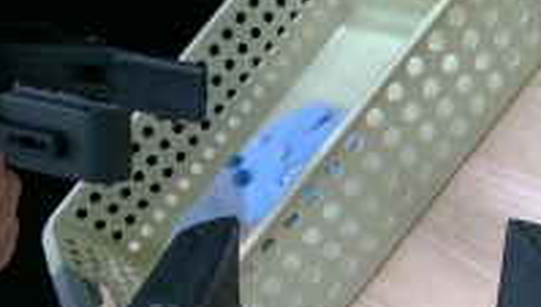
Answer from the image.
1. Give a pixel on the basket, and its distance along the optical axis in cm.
(417, 69), 27.7 centimeters
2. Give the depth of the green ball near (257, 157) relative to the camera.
Not in the image.
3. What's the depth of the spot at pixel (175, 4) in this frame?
~75.7 centimeters.
